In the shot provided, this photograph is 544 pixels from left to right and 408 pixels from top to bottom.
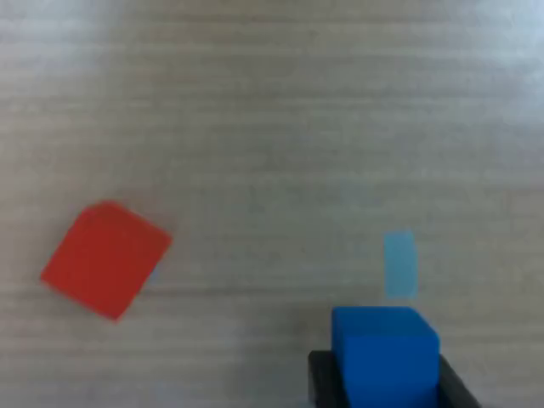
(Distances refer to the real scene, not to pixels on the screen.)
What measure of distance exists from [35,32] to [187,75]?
0.155ft

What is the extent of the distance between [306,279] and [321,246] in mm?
13

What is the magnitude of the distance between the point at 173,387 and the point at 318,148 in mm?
97

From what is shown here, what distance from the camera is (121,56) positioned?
0.163 meters

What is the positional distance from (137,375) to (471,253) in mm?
122

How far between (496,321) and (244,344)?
89 mm

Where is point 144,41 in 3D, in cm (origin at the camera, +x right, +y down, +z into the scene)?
(-3.9, -5.1, 16.2)

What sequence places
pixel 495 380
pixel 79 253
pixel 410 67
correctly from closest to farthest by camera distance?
pixel 79 253
pixel 410 67
pixel 495 380

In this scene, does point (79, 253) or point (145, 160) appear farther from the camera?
point (145, 160)

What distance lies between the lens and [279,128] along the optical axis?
0.554 feet

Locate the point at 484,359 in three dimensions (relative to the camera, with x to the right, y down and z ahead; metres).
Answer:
(0.076, 0.055, 0.187)

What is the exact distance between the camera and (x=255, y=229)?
174mm

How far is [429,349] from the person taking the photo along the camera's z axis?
5.14 inches

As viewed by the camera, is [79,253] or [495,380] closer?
[79,253]

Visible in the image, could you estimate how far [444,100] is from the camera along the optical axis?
17.0 cm

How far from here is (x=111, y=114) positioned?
16.5 centimetres

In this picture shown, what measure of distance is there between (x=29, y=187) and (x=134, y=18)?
0.063m

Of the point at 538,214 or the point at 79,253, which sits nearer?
the point at 79,253

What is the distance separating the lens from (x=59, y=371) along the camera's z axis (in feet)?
0.589

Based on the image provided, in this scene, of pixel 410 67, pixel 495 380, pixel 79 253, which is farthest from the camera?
pixel 495 380

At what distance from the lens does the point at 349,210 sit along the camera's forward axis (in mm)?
175

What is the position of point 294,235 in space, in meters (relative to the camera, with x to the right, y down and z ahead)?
(0.008, 0.010, 0.175)

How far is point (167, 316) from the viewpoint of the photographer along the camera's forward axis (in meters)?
0.178
